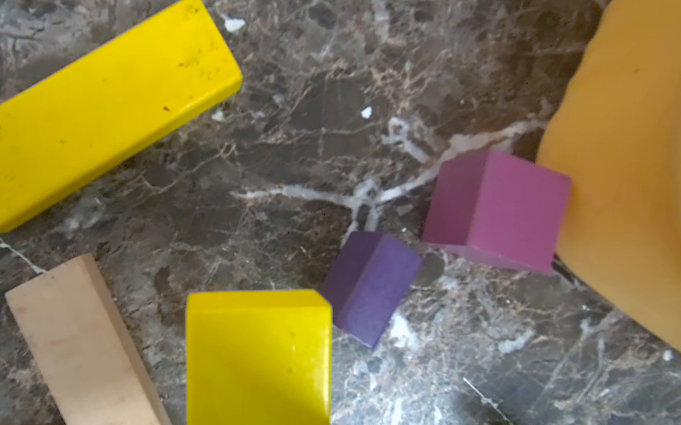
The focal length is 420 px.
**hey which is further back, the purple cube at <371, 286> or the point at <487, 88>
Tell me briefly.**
Probably the point at <487, 88>.

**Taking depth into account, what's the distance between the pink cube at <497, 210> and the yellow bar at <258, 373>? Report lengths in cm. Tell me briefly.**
Looks like 9.3cm.

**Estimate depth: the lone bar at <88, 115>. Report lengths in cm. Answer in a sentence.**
The depth is 11.5cm.

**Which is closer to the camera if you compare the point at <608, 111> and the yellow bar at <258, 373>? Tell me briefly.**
The yellow bar at <258, 373>, by the look of it.

